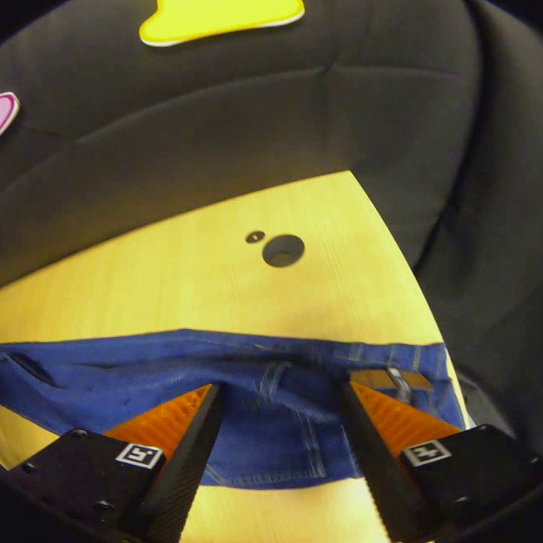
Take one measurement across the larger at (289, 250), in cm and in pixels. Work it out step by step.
Real size ≈ 5.2 cm
Edges: (262, 250), (304, 250)
Apparent size = 304 - 262 = 42 px
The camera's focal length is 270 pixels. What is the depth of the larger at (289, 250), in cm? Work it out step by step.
Distance from the camera = focal length × real size / apparent size = 270 × 5.2 / 42 = 33.4 cm
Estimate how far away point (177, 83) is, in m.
0.195
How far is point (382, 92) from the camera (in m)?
0.237
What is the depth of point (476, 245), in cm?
41.8
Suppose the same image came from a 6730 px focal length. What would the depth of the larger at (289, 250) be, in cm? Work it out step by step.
Distance from the camera = focal length × real size / apparent size = 6730 × 5.2 / 42 = 833.2 cm
